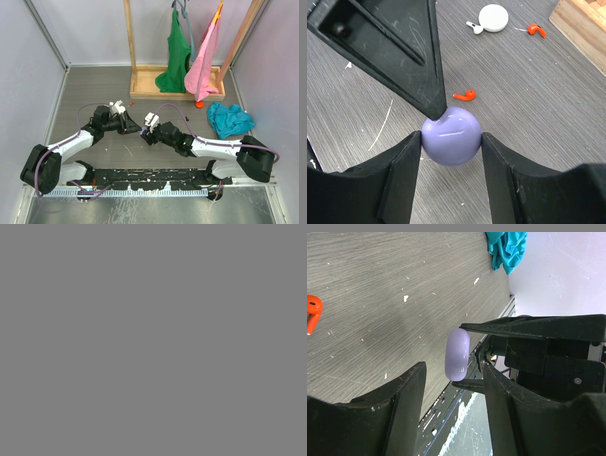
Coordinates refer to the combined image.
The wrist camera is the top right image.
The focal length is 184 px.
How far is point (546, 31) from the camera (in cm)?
31.3
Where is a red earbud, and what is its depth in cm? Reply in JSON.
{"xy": [464, 98], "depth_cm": 26.7}
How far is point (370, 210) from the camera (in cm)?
6.5
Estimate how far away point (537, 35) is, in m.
0.31
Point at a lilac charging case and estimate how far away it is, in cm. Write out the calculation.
Position in the image: (451, 133)
Edges: (425, 152), (479, 123)
Size in the image = √((479 − 425)² + (152 − 123)²) = 61 px
True size ≈ 4.8 cm
Distance from the camera = focal length × true size / size in the image = 184 × 4.8 / 61 = 14.5 cm
